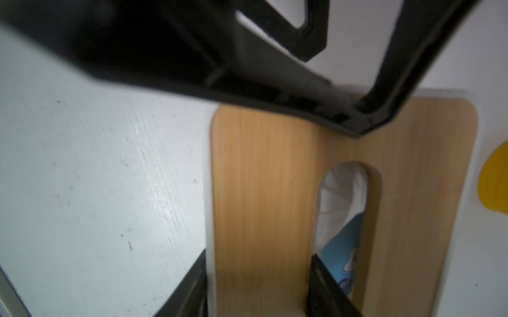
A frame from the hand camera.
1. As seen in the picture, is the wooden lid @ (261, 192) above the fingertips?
Yes
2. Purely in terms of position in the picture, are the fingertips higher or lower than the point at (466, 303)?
Higher
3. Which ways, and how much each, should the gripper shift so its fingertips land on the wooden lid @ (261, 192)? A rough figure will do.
Right by 0 centimetres; up by 4 centimetres; back by 0 centimetres
